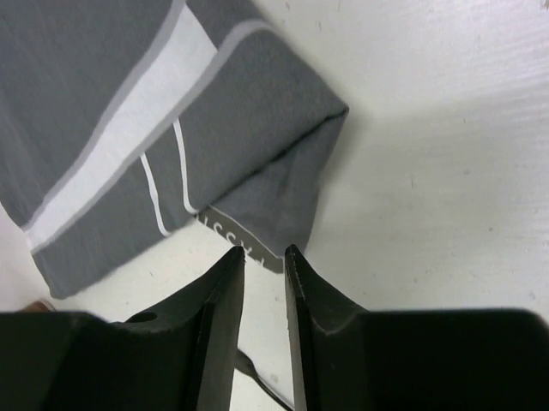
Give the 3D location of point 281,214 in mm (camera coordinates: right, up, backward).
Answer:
(3, -4, -185)

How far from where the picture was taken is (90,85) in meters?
0.241

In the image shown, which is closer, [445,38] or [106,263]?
[445,38]

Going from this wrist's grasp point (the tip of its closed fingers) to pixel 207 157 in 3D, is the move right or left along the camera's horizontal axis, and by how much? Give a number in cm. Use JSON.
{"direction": "left", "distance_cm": 3.5}

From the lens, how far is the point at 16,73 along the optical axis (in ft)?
0.926

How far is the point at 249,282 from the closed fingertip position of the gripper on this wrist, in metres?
0.101

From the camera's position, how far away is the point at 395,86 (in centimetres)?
14.5

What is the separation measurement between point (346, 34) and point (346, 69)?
0.57 inches

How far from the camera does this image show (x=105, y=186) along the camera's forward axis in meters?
0.281

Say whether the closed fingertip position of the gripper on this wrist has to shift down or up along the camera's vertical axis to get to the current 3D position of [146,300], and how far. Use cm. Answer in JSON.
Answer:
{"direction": "down", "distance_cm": 7.1}

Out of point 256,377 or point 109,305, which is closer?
point 256,377

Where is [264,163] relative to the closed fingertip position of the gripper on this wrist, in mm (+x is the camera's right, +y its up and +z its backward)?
(-1, 42, -28)

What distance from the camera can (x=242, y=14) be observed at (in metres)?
0.158

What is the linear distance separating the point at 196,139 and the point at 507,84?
15.4 cm

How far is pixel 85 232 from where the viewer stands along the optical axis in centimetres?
32.8

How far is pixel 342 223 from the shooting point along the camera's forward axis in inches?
7.17

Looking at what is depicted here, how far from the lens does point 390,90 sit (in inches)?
5.75

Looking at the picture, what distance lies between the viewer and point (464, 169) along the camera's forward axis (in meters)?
0.143

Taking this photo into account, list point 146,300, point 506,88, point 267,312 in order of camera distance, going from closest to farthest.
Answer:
1. point 506,88
2. point 267,312
3. point 146,300

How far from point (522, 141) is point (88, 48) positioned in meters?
0.258

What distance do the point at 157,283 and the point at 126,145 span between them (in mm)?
128

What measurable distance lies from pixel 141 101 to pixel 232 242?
0.359 feet

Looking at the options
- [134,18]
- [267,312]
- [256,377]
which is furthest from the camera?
[256,377]

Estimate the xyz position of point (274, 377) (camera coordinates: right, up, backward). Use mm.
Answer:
(-1, -137, -273)

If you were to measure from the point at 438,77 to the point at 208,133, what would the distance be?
0.390ft

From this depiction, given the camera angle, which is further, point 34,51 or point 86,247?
point 86,247

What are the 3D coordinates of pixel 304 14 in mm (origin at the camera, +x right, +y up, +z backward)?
(13, 87, -152)
